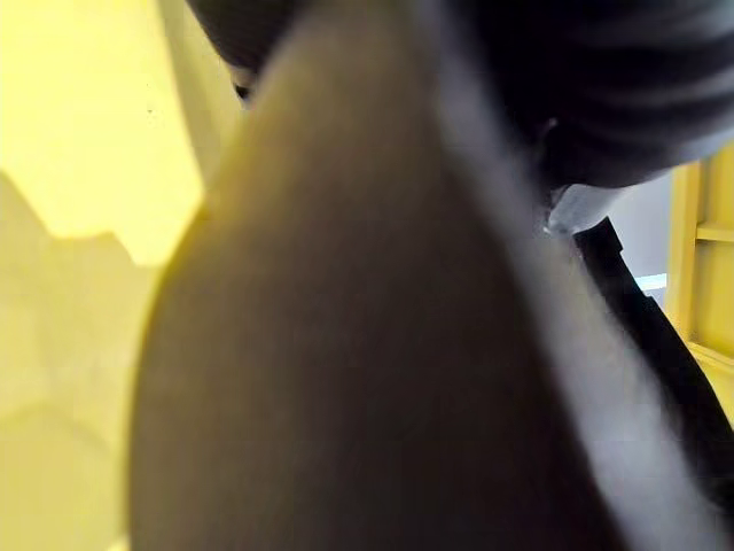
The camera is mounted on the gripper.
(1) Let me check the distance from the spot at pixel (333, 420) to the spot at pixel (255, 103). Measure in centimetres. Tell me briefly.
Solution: About 6.2 centimetres apart.
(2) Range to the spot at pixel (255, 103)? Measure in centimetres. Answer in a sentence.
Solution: The camera is 7.1 centimetres from the spot at pixel (255, 103).
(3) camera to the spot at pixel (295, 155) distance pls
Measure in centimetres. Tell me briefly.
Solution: Roughly 6.5 centimetres.
